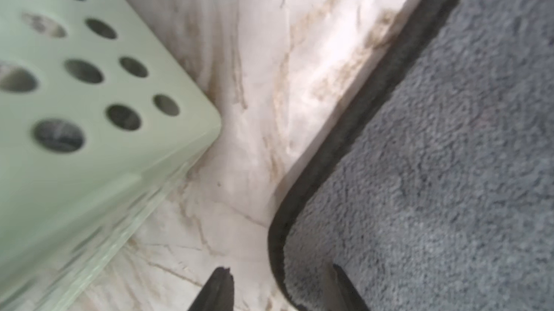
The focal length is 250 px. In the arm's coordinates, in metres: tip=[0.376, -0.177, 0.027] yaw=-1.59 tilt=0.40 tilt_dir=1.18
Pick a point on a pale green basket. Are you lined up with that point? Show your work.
Pale green basket: at (71, 122)
Going straight down, the gripper lands at: (292, 251)
Gap right in the picture ≈ -0.032 m
Gap up in the picture ≈ 0.064 m
Picture right, in the arm's axes = (cos(yaw), sin(yaw)) = (cos(-1.59), sin(-1.59)) = (-0.019, -1.000)
Picture up, in the arm's axes = (-sin(yaw), cos(yaw)) = (1.000, -0.019)
Move = gap right * picture right + gap up * picture up = -0.032 * (-0.019, -1.000) + 0.064 * (1.000, -0.019) = (0.065, 0.031) m
Target = tip + move = (0.376, -0.177) + (0.065, 0.031) = (0.441, -0.146) m
Length of the move = sqrt(0.065^2 + 0.031^2) = 0.072 m
Lined up (within 0.02 m)? 0.072 >= 0.02, so no
